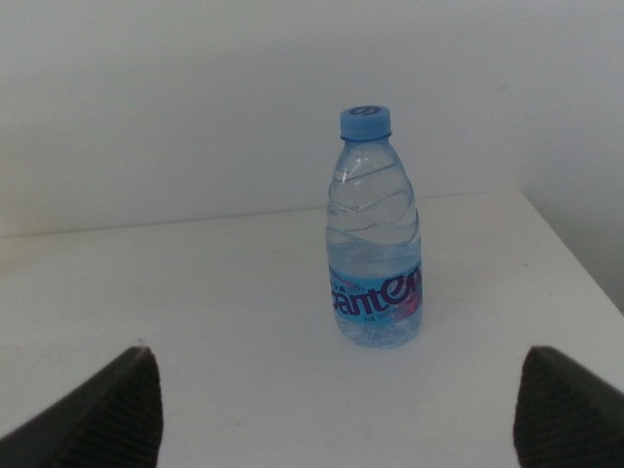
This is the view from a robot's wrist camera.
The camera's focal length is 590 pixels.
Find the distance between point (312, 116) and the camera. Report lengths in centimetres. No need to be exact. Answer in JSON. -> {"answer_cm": 61}
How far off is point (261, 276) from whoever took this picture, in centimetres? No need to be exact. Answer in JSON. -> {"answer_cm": 53}
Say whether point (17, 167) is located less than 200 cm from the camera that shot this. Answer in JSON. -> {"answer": true}
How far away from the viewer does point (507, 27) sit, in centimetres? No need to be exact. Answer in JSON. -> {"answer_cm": 56}
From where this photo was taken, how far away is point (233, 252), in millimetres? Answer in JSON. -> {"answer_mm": 575}
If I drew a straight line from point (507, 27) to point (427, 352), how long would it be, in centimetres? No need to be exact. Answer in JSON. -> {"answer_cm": 33}
